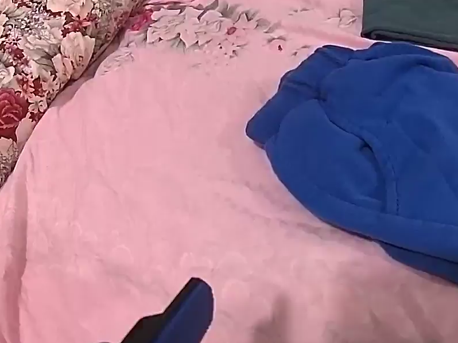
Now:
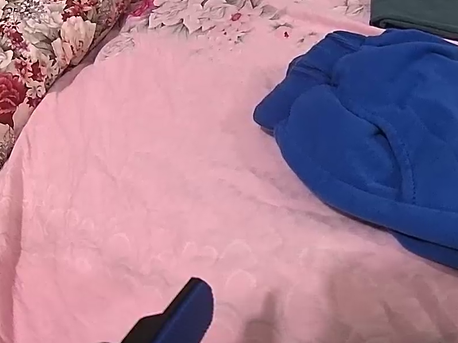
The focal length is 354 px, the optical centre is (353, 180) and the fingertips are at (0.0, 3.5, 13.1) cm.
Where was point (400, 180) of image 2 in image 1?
[384, 193]
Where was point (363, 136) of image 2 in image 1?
[349, 150]
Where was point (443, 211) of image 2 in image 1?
[426, 222]
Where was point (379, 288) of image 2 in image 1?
[366, 296]
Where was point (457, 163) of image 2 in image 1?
[441, 175]
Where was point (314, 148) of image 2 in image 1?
[303, 163]
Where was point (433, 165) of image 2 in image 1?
[417, 177]
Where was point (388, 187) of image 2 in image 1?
[374, 199]
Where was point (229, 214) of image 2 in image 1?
[225, 226]
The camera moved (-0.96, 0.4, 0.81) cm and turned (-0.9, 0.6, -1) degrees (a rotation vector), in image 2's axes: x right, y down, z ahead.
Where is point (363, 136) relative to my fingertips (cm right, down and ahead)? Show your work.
Match in image 1: (349, 150)
Lens distortion: small
Corrected for the turn = (349, 150) rotated by (0.9, -0.6, 1) degrees = (346, 144)
Disparity in x = 346 - 363 = -17 px
Pixels from centre = 346 - 353 = -7 px
Depth = (focal length · move right - pixels from centre · move ahead) / disparity = (354 · (-0.96) - (-7) · 0.81) / (-17) = (-339.84 - (-5.67)) / (-17) = -334.17 / (-17) = 19.7 cm
Right of the camera = (x - centre x) · depth / focal length = (363 - 353) · 19.7 / 354 = 0.6 cm
Down from the camera = (y - centre y) · depth / focal length = (136 - 180) · 19.7 / 354 = -2.4 cm
From the fingertips = (right, down, depth) - fingertips = (0.6, -2.4, 19.7) - (0.0, 3.5, 13.1) = (0.6, -5.9, 6.6) cm
Would the fingertips close on that exact spot? no
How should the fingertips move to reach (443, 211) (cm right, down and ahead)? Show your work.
Match in image 1: (426, 222)
Lens distortion: small
Corrected for the turn = (426, 222) rotated by (0.9, -0.6, 1) degrees = (421, 218)
Disparity in x = 421 - 443 = -22 px
Pixels from centre = 421 - 353 = 68 px
Depth = (focal length · move right - pixels from centre · move ahead) / disparity = (354 · (-0.96) - 68 · 0.81) / (-22) = (-339.84 - 55.08) / (-22) = -394.92 / (-22) = 18.0 cm
Right of the camera = (x - centre x) · depth / focal length = (443 - 353) · 18.0 / 354 = 4.6 cm
Down from the camera = (y - centre y) · depth / focal length = (211 - 180) · 18.0 / 354 = 1.6 cm
From the fingertips = (right, down, depth) - fingertips = (4.6, 1.6, 18.0) - (0.0, 3.5, 13.1) = (4.6, -1.9, 4.9) cm
Would the fingertips close on that exact spot? no
